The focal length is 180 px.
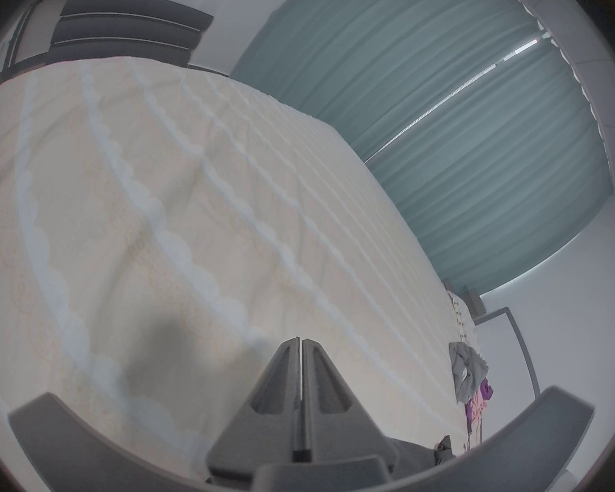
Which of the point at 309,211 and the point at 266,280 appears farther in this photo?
the point at 309,211

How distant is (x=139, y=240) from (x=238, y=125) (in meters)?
0.245

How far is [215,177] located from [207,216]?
5.3cm

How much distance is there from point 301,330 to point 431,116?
162.4cm

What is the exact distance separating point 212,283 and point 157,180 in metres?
0.094

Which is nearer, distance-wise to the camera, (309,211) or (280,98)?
(309,211)

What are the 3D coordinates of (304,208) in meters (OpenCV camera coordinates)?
(-0.004, -0.053, 0.252)

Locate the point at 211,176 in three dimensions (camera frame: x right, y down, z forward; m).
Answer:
(-0.092, -0.068, 0.158)

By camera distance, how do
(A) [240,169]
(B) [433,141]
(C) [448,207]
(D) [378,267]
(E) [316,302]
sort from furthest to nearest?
(C) [448,207], (B) [433,141], (D) [378,267], (A) [240,169], (E) [316,302]

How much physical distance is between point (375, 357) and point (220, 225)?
0.228m

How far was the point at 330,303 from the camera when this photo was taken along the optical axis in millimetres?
190

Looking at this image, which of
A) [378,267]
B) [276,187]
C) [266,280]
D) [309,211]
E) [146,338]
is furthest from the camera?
[378,267]

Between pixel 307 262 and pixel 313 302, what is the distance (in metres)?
0.044

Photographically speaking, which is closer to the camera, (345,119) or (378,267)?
(378,267)

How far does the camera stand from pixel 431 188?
4.077ft

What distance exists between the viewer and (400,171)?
1.277 meters

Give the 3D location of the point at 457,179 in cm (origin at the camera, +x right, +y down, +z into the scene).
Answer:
(116.5, -51.7, 113.1)

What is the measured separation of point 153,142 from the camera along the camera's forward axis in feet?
0.408

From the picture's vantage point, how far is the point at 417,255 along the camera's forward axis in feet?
2.649

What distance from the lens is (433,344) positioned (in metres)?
0.398

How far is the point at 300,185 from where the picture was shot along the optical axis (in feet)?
0.921

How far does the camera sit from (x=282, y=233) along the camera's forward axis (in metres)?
0.191

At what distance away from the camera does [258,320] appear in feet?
0.408
